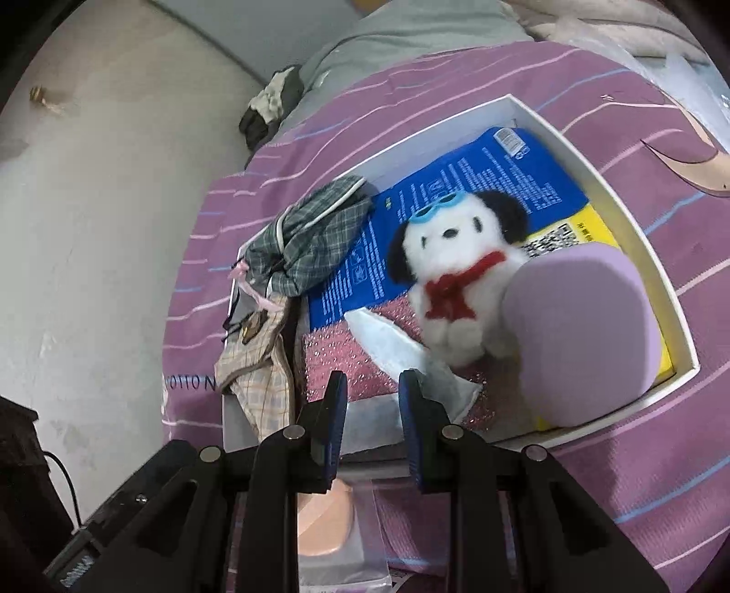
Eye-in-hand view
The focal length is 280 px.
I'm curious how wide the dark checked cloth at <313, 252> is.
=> around 5.1 centimetres
